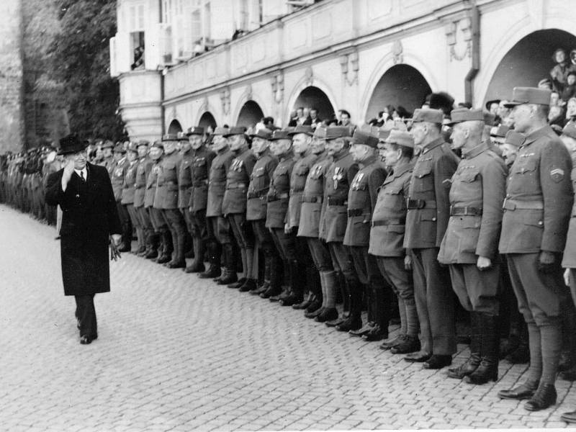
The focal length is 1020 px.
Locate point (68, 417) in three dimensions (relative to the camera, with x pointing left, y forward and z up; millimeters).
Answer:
(1406, 6566, -1295)

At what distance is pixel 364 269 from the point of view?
30.9 feet

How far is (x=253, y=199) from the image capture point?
1205 cm

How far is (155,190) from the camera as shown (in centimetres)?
1557

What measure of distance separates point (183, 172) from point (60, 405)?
7.93 metres

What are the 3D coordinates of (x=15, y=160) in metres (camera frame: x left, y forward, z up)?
(9.06, 34.03, 1.83)

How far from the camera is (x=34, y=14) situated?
148ft

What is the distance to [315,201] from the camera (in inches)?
406

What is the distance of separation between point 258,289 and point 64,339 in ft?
11.1

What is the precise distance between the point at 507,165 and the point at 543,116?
1.38 meters

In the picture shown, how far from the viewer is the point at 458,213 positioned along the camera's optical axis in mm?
7363

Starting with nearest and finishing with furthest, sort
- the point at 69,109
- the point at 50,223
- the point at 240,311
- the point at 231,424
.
the point at 231,424 < the point at 240,311 < the point at 50,223 < the point at 69,109

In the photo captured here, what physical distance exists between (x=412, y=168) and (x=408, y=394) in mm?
2198

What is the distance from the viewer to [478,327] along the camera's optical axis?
24.3ft

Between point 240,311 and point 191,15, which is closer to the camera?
point 240,311

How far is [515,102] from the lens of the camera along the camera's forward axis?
22.1 ft

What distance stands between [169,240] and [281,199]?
5268 mm

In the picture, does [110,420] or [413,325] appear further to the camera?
[413,325]

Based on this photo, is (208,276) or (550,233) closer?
(550,233)

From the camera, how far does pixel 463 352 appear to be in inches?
337

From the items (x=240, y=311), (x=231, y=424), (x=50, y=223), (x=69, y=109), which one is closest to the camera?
(x=231, y=424)

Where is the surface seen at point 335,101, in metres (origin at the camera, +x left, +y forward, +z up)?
(-0.87, 18.69, 2.08)

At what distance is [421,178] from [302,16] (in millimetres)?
12208
